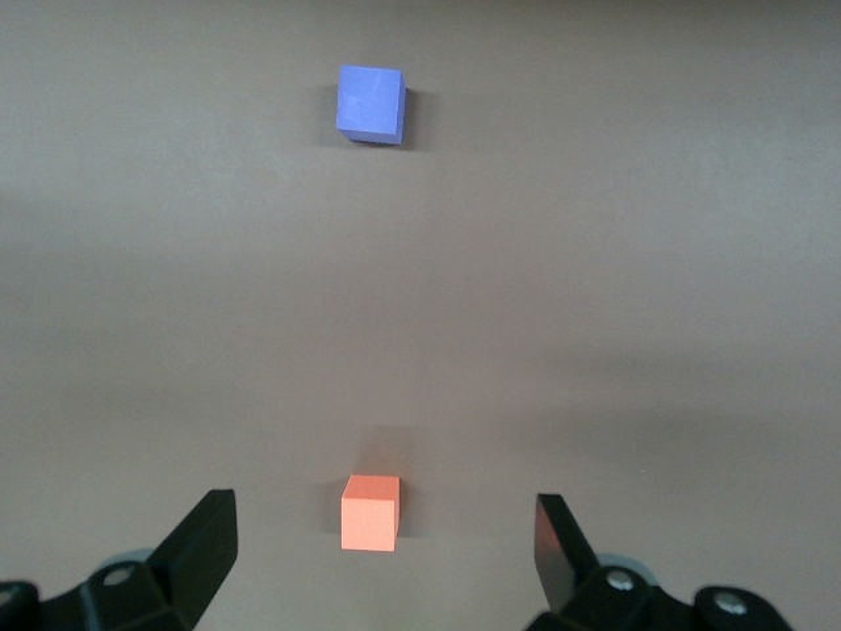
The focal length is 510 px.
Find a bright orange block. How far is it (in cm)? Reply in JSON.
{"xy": [372, 496], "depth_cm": 57.8}
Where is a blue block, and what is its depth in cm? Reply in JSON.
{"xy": [372, 92], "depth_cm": 49.1}
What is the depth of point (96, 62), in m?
0.552
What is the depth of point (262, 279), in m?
0.586
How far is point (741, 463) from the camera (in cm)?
60.2
